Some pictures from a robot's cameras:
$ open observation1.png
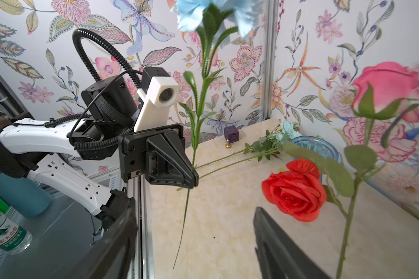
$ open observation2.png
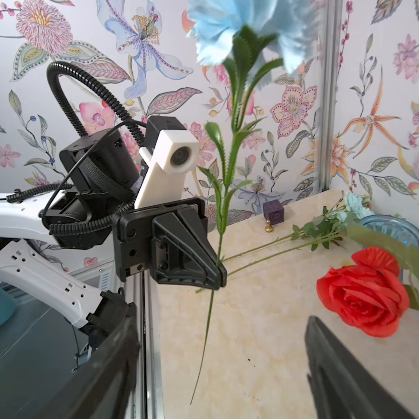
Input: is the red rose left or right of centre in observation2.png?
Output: right
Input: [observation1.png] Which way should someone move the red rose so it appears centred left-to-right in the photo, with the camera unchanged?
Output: left
